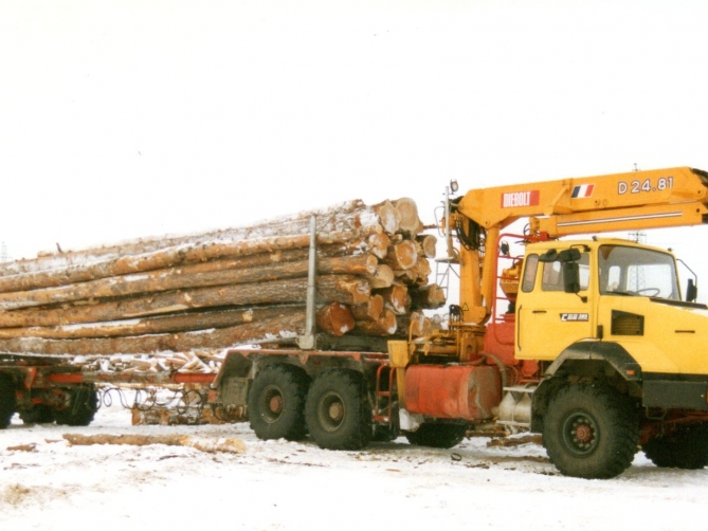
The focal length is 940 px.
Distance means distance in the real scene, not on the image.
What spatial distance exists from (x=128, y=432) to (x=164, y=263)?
9.68 feet

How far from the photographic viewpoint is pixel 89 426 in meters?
18.4

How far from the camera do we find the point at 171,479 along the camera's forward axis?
932 cm

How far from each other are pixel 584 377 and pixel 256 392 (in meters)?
5.57

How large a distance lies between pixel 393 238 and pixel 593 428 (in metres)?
4.70

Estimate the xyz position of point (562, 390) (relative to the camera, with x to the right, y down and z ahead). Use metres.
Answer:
(2.45, 1.47, 11.06)

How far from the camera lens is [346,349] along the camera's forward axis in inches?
577

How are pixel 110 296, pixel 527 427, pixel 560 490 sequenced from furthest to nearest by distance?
pixel 110 296
pixel 527 427
pixel 560 490

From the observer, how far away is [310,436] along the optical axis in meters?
14.6

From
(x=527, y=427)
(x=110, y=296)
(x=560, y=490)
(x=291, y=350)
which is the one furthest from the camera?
(x=110, y=296)

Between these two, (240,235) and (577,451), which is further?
(240,235)

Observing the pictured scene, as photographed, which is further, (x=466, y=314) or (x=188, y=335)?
(x=188, y=335)

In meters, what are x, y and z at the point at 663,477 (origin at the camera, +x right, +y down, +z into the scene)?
(3.62, 2.49, 11.04)

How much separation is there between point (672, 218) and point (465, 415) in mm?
3570

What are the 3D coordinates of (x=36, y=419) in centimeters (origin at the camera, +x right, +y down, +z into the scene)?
(-652, 316, 1924)

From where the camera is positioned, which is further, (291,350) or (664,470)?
(291,350)

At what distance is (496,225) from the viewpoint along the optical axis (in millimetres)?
13261

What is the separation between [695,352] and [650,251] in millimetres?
1853

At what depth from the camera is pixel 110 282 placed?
1707 cm

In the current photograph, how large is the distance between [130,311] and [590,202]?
8.58 metres

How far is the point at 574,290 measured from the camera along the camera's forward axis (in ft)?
36.5

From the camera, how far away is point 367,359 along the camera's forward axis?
13713 mm

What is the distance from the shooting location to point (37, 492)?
809cm
